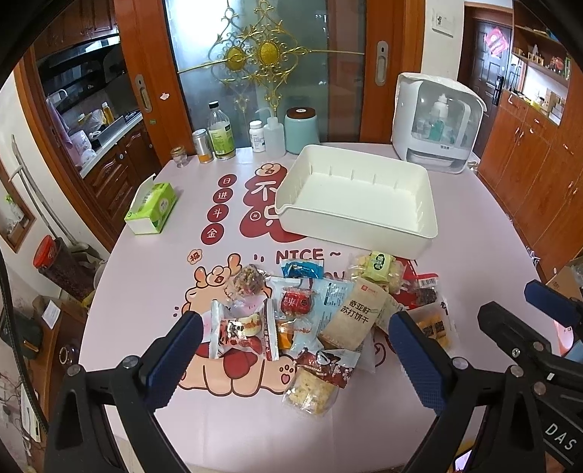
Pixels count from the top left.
[request] What depth would a depth sensor at the camera report for pixel 275,175?
[reply] 24.9 inches
[request] Do you have the beige cracker packet in sight? Write 1 for yes and 0 for no.
[reply] 1
[request] Where in the image can you see a red-and-white wrapped sweet?
[reply] 243,331
[request] Where in the image do you see the green-and-white tissue box, and how far from the camera (in inches)?
[reply] 152,208, 19.1 inches
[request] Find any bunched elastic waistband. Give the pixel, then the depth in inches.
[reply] not in the image
